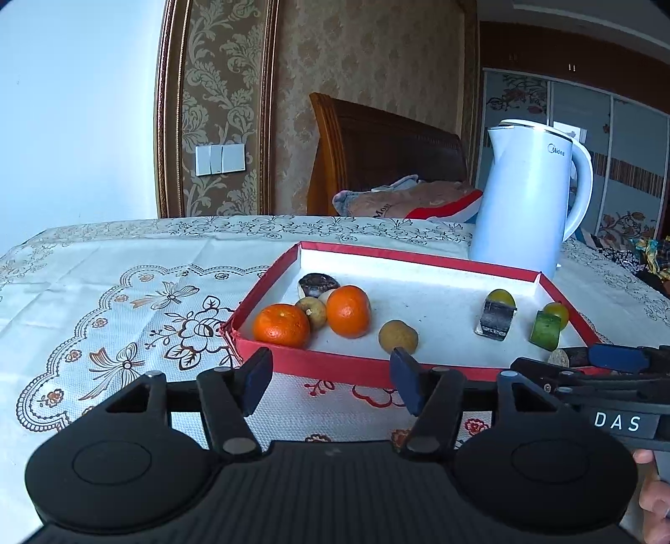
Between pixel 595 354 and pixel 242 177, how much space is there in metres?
1.005

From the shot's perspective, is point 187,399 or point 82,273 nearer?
point 187,399

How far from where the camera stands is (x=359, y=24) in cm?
114.9

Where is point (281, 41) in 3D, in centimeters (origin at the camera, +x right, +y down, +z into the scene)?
(-18.6, -87.1, 90.2)

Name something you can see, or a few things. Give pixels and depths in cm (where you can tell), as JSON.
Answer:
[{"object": "floral lace tablecloth", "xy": [126, 301]}, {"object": "red-rimmed white tray", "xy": [419, 260], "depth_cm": 36.0}]

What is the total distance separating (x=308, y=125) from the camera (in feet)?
3.794

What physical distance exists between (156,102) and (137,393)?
86.0 cm

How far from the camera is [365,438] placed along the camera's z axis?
0.174 metres

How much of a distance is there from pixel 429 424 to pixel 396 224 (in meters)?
0.571

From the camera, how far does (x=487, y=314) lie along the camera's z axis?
254 millimetres

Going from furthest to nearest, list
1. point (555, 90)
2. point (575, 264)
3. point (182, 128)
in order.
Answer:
point (555, 90), point (182, 128), point (575, 264)

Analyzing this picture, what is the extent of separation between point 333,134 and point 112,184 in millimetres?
821

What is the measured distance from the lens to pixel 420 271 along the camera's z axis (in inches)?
14.25

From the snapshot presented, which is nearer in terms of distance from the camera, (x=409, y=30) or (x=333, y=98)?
(x=333, y=98)

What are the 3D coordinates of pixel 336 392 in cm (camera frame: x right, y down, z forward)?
(0.4, 7.9, 20.9)

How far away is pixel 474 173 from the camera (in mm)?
3180

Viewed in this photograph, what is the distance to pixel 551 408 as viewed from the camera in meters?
0.066

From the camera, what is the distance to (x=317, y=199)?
4.049 ft
